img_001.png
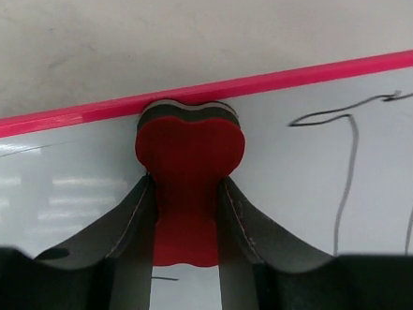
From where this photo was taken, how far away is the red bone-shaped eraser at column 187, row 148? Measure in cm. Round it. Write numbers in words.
Thirteen centimetres

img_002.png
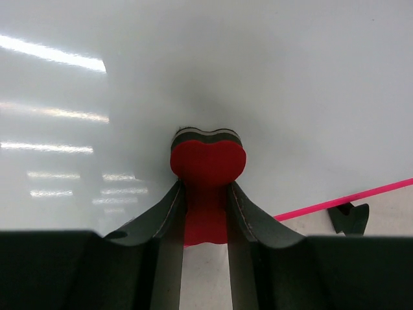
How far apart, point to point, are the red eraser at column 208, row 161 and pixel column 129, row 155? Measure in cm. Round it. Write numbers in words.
Five centimetres

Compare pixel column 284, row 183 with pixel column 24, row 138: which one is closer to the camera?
Pixel column 24, row 138

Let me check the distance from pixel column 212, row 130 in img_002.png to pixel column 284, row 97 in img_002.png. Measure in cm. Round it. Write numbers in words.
Four centimetres

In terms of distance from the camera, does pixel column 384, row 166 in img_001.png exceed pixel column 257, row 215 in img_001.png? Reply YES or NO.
YES

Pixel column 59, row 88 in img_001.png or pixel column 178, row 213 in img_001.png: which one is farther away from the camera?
Pixel column 59, row 88 in img_001.png

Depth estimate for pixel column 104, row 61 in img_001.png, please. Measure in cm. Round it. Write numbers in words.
Thirty-two centimetres

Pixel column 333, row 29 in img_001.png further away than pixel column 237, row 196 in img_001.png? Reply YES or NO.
YES

